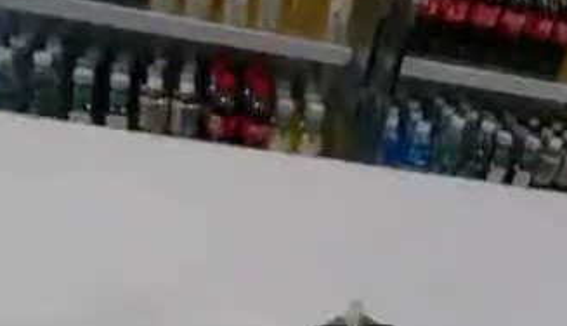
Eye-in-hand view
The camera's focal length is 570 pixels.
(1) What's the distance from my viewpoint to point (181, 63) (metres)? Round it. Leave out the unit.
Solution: 1.39
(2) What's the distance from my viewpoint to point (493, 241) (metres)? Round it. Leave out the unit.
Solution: 0.49
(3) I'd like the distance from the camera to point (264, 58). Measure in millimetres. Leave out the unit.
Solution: 1419
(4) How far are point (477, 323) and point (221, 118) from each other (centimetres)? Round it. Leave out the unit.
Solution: 96
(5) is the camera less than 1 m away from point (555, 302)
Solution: Yes.
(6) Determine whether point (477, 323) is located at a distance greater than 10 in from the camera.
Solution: Yes.
